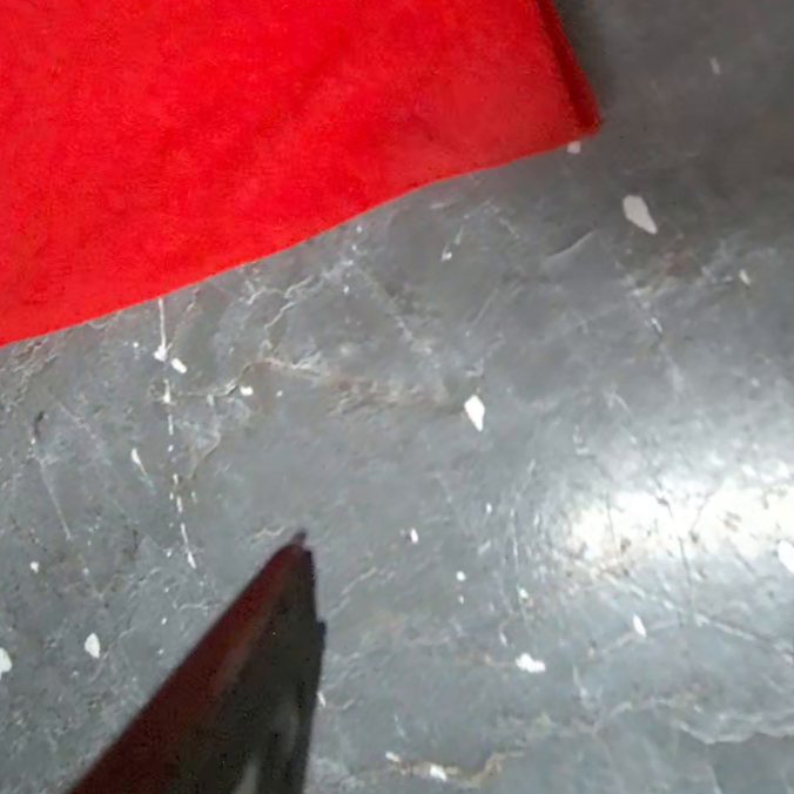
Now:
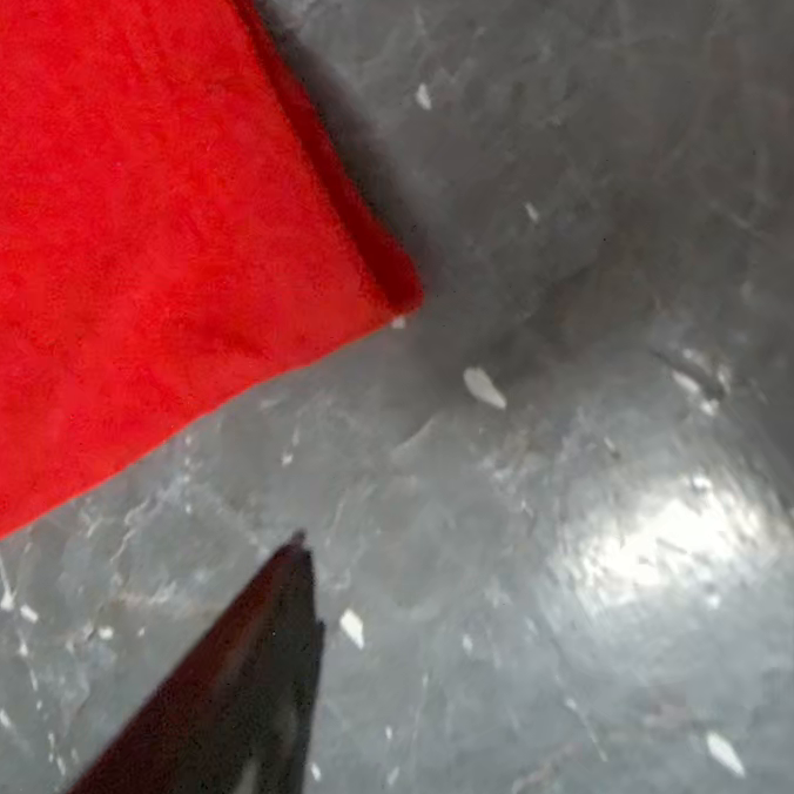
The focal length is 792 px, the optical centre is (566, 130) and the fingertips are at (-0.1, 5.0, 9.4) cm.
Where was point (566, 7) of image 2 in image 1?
out of view
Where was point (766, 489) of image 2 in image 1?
out of view
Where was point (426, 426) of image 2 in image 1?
[580, 242]
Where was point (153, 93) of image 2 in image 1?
out of view
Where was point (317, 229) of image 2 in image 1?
[529, 49]
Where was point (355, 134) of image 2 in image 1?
out of view
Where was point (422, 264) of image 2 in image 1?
[605, 99]
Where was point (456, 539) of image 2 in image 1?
[586, 344]
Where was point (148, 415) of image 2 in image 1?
[330, 199]
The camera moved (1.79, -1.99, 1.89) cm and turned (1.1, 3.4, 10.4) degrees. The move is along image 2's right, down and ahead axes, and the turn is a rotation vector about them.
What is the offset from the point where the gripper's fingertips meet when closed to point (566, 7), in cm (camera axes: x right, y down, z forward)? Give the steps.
Match in image 1: out of view, so can't triangulate
Estimated depth ≈ 9.3 cm
Right of the camera = (x - centre x) · depth / focal length = (566 - 566) · 9.3 / 792 = 0.0 cm
Down from the camera = (y - centre y) · depth / focal length = (7 - 130) · 9.3 / 792 = -1.4 cm
From the fingertips = (right, down, depth) - fingertips = (0.0, -1.4, 9.3) - (-0.1, 5.0, 9.4) = (0.1, -6.4, -0.1) cm
Between the fingers? no
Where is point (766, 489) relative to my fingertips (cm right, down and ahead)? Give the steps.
Match in image 1: out of view, so can't triangulate
Estimated depth ≈ 9.7 cm
Right of the camera ≈ 2.5 cm
Down from the camera ≈ 4.1 cm
From the fingertips = (right, down, depth) - fingertips = (2.5, 4.1, 9.7) - (-0.1, 5.0, 9.4) = (2.6, -0.9, 0.3) cm
Between the fingers? maybe
